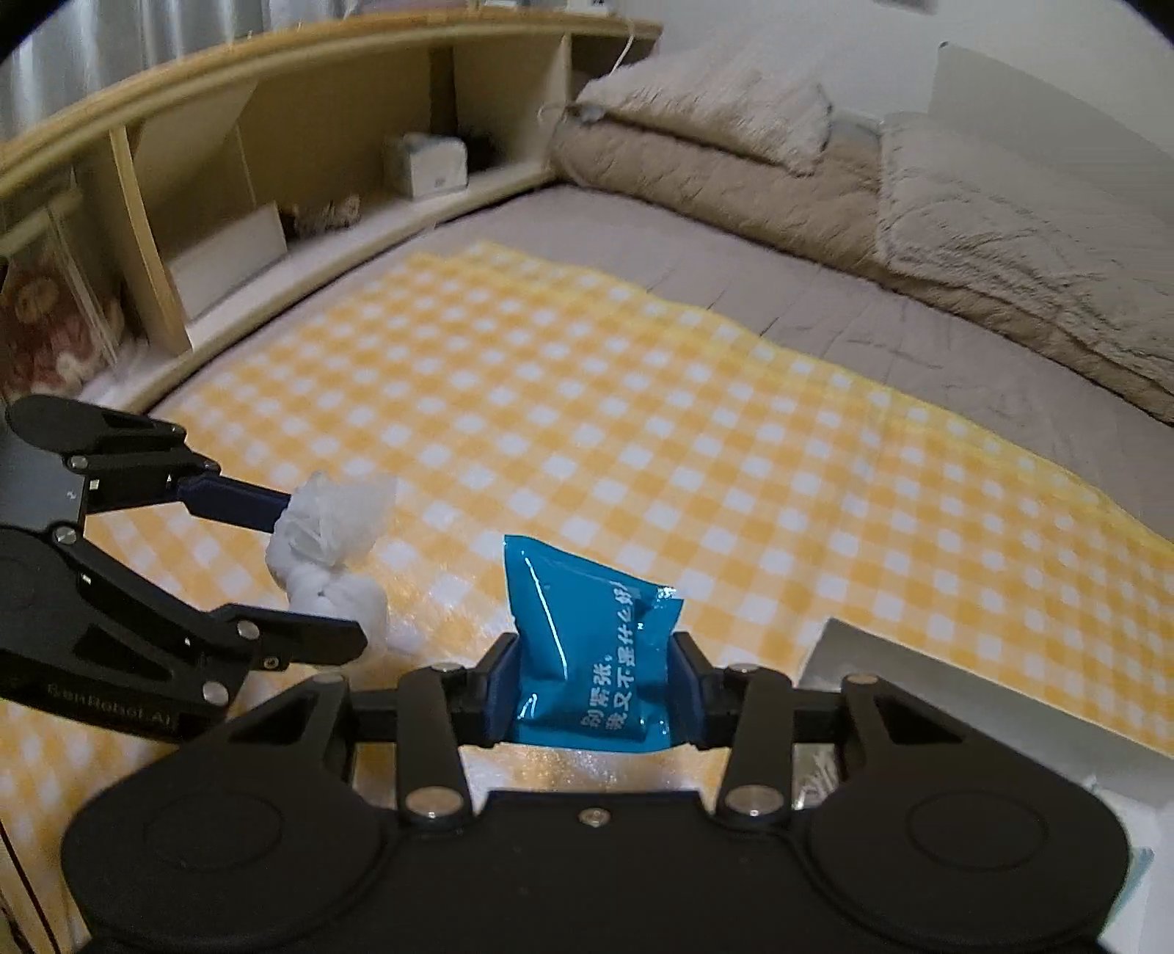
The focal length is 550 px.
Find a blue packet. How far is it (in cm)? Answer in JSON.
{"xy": [593, 627], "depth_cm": 13.4}
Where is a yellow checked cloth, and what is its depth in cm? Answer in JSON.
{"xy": [580, 412], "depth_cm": 41.3}
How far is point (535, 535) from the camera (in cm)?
33.3
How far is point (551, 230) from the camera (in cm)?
64.8
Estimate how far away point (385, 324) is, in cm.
47.4
